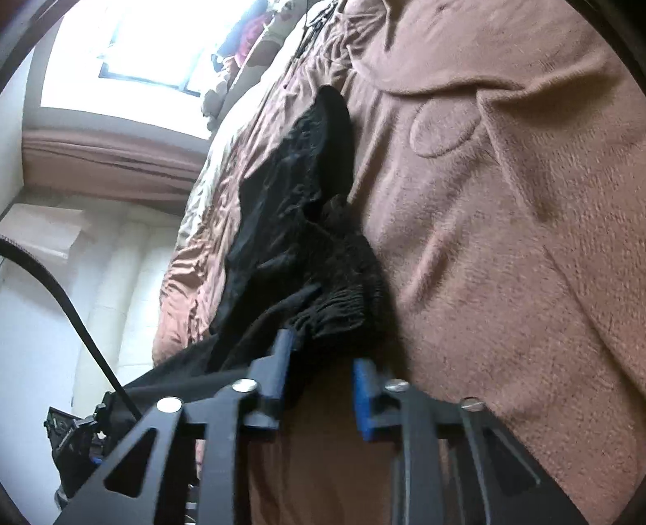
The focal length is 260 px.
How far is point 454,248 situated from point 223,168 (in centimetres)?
102.2

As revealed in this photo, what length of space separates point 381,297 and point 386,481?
0.122 m

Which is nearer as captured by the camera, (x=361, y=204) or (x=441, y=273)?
(x=441, y=273)

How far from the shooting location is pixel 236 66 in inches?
48.61

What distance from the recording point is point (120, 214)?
151.2 centimetres

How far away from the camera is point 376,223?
0.196 meters

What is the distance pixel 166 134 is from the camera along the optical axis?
51.85 inches

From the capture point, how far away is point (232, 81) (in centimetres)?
120.4

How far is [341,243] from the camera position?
187 mm

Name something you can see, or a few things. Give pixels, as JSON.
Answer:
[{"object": "rumpled brown blanket", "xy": [530, 200]}, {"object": "cream padded headboard", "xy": [128, 284]}]

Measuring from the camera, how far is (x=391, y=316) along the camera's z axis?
0.160 meters

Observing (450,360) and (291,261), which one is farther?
(291,261)

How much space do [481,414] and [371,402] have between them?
37mm

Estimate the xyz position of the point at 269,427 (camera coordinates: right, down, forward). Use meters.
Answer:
(-0.016, 0.048, 0.066)

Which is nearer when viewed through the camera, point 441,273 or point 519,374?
point 519,374

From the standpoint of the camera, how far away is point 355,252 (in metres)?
0.181

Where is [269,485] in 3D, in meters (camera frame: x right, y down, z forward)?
(-0.058, 0.235, 0.202)

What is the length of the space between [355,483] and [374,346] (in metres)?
0.103
